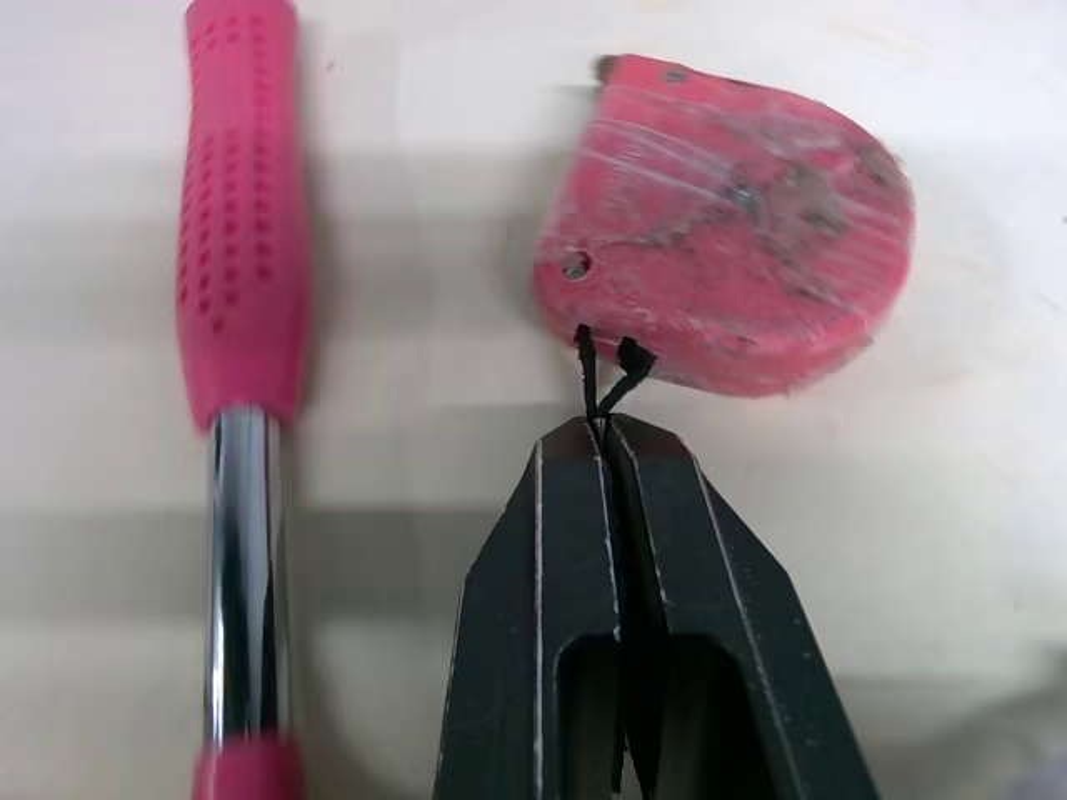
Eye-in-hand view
Is the pink tape measure small enough across to fit a 3.9 cm opening? Write 1 for yes and 0 for no.

0

what is distance of the hammer to the camera
In centimeters, please.

10.8

